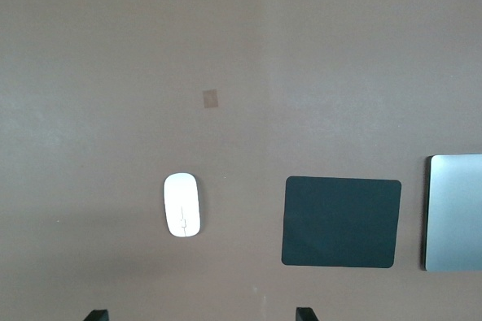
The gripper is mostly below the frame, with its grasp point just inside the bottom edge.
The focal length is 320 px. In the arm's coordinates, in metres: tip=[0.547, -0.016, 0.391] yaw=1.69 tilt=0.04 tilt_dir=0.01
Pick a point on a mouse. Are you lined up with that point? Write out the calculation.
Mouse: at (181, 187)
Going straight down, the gripper lands at: (219, 200)
Gap right in the picture ≈ -0.065 m
Gap up in the picture ≈ 0.027 m
Picture right, in the arm's axes = (cos(yaw), sin(yaw)) = (cos(1.69), sin(1.69)) = (-0.119, 0.993)
Picture up, in the arm's axes = (-sin(yaw), cos(yaw)) = (-0.993, -0.119)
Move = gap right × picture right + gap up × picture up = -0.065 × (-0.119, 0.993) + 0.027 × (-0.993, -0.119) = (-0.019, -0.068) m
Target = tip + move = (0.547, -0.016) + (-0.019, -0.068) = (0.528, -0.084) m
Distance to move = √((-0.019)² + (-0.068)²) = 0.071 m
Lined up (within 0.02 m)? 0.071 ≥ 0.02, so no
